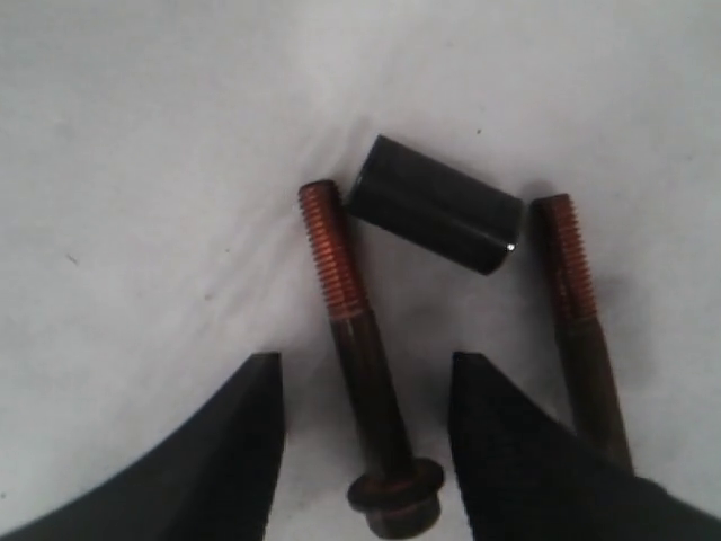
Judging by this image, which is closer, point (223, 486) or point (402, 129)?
point (223, 486)

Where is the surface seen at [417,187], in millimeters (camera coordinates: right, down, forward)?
(11, -11, 104)

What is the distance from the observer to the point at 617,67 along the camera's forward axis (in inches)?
4.64

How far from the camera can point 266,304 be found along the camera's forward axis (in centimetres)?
11.7

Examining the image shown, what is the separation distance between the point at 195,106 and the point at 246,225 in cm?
2.6

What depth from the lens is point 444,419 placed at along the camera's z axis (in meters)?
0.120

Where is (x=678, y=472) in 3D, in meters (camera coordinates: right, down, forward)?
(0.069, 0.049, 0.123)

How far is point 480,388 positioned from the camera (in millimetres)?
98

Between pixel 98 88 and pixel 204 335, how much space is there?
55mm

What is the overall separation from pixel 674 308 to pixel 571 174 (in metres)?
0.037

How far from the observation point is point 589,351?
0.110 m

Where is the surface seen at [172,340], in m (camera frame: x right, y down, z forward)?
(-0.039, 0.020, 0.116)

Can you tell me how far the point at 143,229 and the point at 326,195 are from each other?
39mm

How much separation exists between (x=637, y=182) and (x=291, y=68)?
0.252ft

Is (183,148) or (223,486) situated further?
(183,148)

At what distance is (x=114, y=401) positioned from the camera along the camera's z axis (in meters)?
0.116

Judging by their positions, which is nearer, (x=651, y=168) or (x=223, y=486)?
(x=223, y=486)

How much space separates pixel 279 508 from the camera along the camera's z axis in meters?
0.119

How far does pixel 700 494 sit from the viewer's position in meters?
0.123

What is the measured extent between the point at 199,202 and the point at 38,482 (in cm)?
6.7

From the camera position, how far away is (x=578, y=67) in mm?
117
